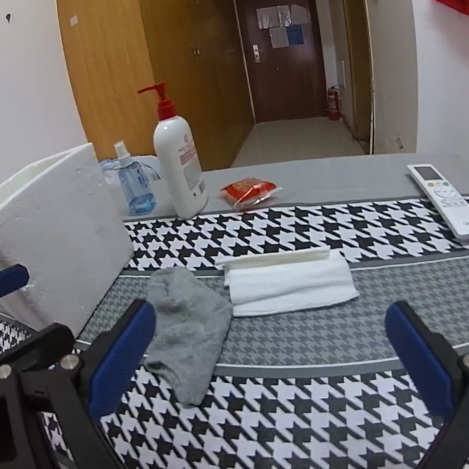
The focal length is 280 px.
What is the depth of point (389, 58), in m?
1.288
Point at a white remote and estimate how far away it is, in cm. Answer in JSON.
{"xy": [467, 225], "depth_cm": 26.6}
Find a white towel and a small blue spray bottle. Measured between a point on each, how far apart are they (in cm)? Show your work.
White towel: at (310, 278), depth ~ 25.8 cm
Small blue spray bottle: at (139, 197), depth ~ 42.9 cm
Difference across the image ~ 27.5 cm
Depth difference = 42.9 - 25.8 = 17.1 cm
Distance = sqrt(difference across the image**2 + depth difference**2) = sqrt(27.5**2 + 17.1**2) = 32.4 cm
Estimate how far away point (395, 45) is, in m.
1.149
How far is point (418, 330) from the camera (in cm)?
8.2
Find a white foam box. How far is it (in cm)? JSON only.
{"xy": [54, 219], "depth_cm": 21.7}
